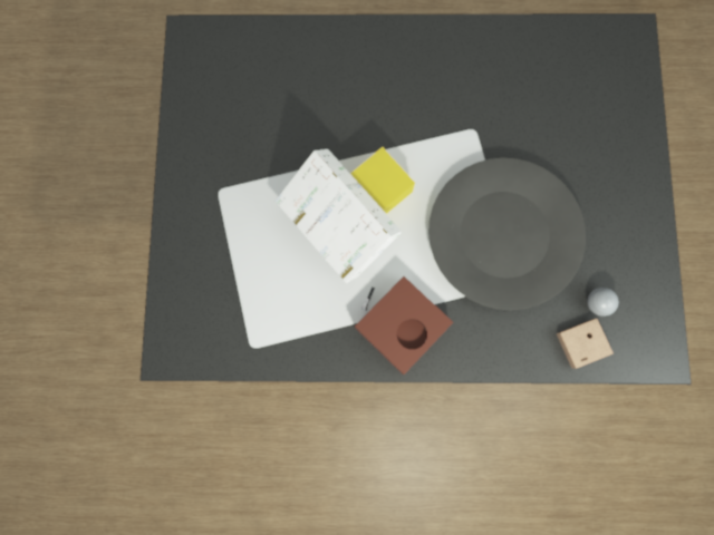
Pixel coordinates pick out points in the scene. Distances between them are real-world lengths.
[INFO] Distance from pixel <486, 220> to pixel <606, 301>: 21.3 cm
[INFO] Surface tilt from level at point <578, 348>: 0°
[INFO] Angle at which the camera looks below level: 80°
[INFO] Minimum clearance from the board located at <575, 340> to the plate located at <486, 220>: 5.1 cm
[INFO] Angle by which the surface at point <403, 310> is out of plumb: 90°
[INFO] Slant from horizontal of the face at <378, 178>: 0°
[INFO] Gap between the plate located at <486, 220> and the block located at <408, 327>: 4.3 cm
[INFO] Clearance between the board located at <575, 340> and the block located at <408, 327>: 16.3 cm
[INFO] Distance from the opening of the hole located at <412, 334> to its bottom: 1.7 cm
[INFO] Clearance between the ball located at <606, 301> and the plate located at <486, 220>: 3.4 cm
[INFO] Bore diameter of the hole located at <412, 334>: 4.5 cm
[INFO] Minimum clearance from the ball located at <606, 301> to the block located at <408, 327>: 20.9 cm
